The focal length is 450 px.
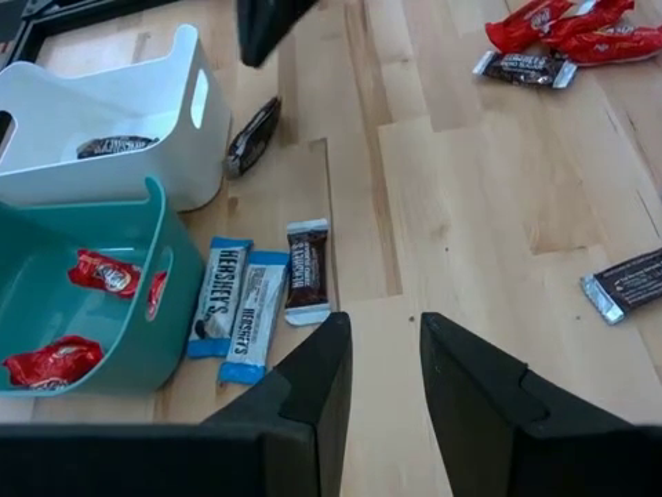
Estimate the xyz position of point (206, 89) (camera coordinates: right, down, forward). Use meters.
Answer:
(-0.101, -0.130, 0.367)

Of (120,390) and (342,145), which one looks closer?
(120,390)

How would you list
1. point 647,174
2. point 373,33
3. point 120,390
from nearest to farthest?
point 120,390
point 647,174
point 373,33

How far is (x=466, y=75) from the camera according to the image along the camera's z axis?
38.1cm

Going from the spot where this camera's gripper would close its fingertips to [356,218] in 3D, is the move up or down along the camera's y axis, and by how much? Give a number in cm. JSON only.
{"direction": "up", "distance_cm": 4.2}

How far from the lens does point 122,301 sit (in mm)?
345

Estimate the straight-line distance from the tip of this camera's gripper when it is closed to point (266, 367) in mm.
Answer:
199

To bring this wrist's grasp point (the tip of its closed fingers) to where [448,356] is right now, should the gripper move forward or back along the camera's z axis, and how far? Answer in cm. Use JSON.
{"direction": "back", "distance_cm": 2.7}

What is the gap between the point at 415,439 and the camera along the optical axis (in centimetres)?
25.1

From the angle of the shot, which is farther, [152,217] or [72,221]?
[72,221]

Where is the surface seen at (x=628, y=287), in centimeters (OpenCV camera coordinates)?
(17.4, 2.3, 25.3)

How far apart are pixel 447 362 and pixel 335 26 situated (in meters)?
0.448

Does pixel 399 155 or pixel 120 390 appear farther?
pixel 399 155

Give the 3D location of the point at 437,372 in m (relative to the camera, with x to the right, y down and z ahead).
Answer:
(0.022, 0.025, 0.089)

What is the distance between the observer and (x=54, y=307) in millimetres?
359

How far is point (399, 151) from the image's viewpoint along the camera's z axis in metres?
0.357

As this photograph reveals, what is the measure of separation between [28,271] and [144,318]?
194 mm

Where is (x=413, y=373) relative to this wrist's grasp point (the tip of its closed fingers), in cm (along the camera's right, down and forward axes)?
(3.6, 5.6, 16.0)

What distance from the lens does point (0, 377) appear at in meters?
0.335

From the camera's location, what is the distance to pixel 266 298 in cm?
30.5

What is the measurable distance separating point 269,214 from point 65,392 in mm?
183

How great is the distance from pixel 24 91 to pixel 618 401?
0.518 metres

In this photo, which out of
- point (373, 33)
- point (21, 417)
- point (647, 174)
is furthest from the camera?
point (373, 33)

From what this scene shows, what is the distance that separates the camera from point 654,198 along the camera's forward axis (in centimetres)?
28.6

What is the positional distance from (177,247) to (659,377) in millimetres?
295

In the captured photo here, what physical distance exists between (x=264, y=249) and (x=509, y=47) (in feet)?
0.870

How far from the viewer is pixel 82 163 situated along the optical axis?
1.029 feet
